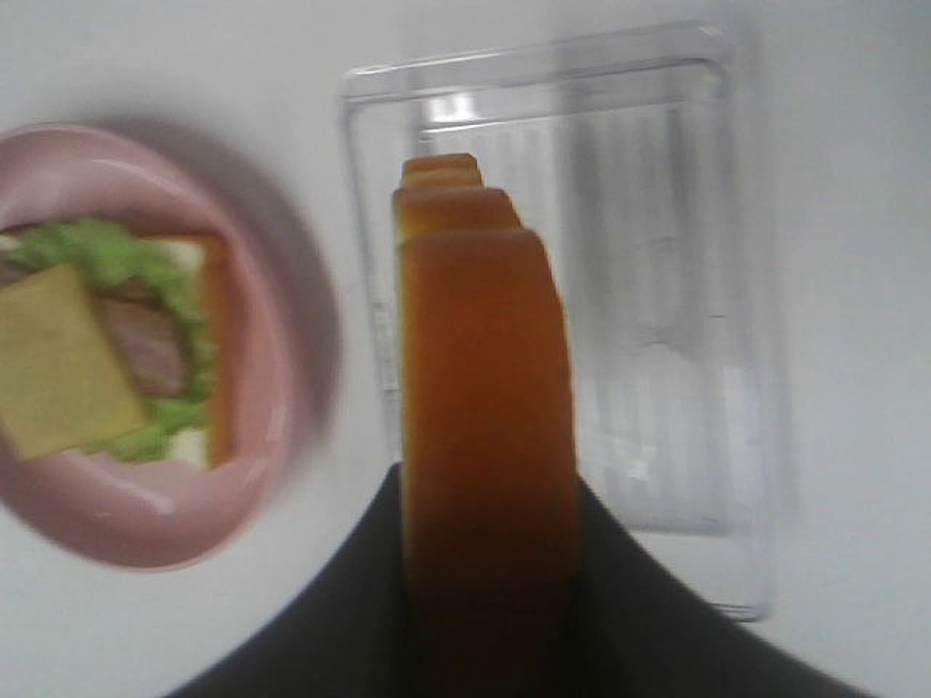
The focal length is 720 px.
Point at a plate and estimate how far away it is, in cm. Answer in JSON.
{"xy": [163, 515], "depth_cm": 36.1}
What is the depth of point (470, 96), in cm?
29.4
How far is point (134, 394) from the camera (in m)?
0.324
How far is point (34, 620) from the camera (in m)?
0.411
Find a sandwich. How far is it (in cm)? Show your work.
Pixel: (114, 313)
Edge pixels: (115, 223), (115, 457)
Apparent size = 457 - 223 = 234 px
True size ≈ 10.9 cm
Distance from the camera = focal length × true size / apparent size = 720 × 10.9 / 234 = 33.5 cm
